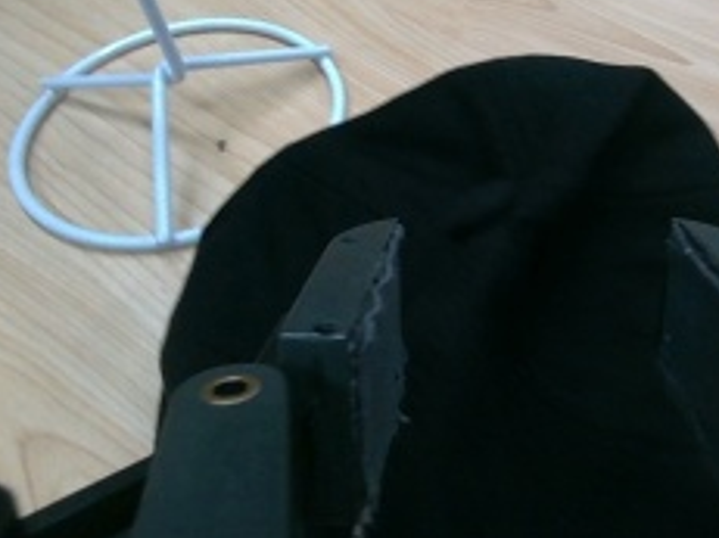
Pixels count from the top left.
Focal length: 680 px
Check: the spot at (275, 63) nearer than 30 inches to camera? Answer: Yes.
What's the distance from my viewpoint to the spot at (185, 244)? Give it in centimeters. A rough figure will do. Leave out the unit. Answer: 26
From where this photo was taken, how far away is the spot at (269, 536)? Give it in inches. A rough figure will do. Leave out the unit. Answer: 2
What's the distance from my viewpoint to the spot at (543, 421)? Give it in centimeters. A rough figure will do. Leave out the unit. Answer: 18
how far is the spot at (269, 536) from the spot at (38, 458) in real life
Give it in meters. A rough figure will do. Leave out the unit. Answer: 0.19
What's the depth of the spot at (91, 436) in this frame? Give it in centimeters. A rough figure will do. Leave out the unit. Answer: 22
